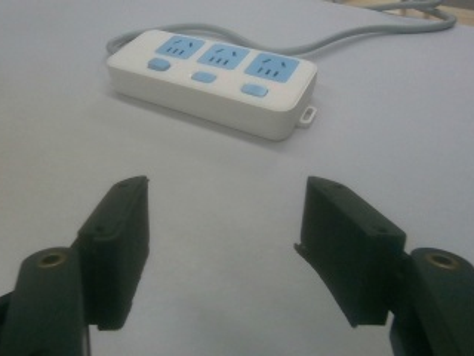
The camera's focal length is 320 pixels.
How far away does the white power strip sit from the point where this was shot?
234 millimeters
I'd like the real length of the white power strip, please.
167 millimeters
